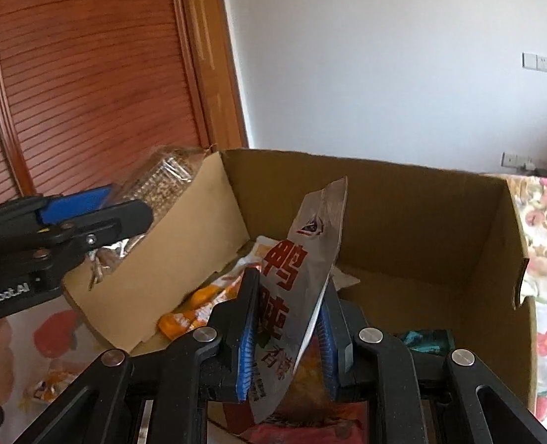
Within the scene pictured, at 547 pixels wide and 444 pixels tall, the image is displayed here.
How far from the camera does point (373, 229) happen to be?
0.282 metres

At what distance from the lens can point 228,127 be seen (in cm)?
201.5

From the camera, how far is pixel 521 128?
122.7 centimetres

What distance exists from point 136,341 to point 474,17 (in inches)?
72.34

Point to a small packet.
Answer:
(51, 379)

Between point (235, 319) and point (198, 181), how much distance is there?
25.1 centimetres

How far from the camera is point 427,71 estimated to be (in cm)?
137.6

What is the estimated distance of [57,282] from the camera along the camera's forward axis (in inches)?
3.72

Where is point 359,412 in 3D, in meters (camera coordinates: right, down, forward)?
(0.054, 0.127, 0.167)

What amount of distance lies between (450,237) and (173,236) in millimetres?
264

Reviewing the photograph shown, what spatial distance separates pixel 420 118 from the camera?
1.548 metres

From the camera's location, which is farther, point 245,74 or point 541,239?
point 245,74

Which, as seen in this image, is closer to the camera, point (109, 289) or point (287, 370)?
point (287, 370)

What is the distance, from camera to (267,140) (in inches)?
86.78

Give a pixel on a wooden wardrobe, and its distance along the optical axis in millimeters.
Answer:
(70, 43), 586 millimeters

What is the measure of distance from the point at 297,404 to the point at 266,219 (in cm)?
21.9

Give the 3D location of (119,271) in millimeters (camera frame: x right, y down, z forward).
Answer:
(-139, 47, 249)

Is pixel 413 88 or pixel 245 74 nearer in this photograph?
pixel 413 88

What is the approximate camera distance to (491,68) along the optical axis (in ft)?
3.820
